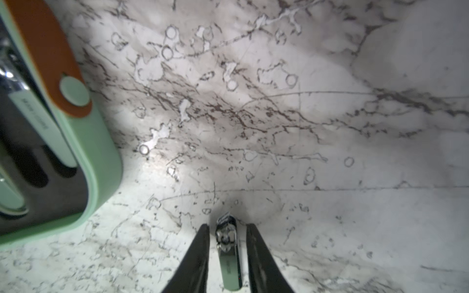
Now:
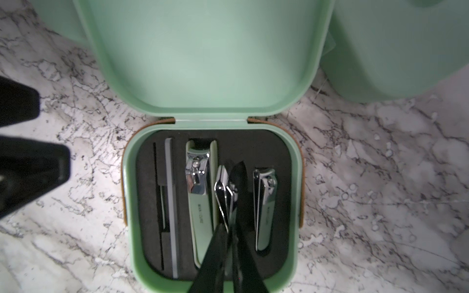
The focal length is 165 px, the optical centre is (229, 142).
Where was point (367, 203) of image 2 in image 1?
[208, 52]
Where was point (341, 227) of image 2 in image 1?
[188, 104]
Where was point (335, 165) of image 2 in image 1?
[131, 8]
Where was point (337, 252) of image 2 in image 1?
[198, 141]
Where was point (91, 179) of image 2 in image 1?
out of view
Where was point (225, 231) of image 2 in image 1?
moved
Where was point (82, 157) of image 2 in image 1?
out of view
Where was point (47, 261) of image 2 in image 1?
out of view
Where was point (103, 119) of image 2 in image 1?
out of view
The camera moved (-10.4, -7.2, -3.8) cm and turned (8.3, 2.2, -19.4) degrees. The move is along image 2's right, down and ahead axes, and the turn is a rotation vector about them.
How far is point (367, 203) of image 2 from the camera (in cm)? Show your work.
Match in image 1: (208, 52)
Lens distortion: small, but non-square pixels can throw off triangulation
Depth by eye ≈ 12.1 cm
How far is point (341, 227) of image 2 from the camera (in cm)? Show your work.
Match in image 1: (188, 104)
Lens distortion: small, but non-square pixels can throw off triangulation
Depth by eye ≈ 12.3 cm
